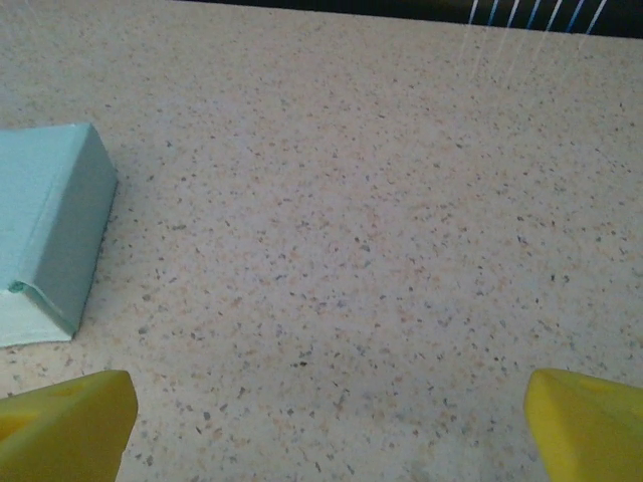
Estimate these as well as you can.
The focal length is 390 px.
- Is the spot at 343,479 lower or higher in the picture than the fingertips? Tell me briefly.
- In the picture, the spot at 343,479 appears lower than the fingertips.
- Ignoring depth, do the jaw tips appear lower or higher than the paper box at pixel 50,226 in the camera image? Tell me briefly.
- The jaw tips are lower in the camera image.
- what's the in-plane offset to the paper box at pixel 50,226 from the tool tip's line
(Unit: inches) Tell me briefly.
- I'd say 4.7 inches to the left and 0.2 inches up.
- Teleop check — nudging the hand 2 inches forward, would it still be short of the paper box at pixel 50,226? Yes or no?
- Yes
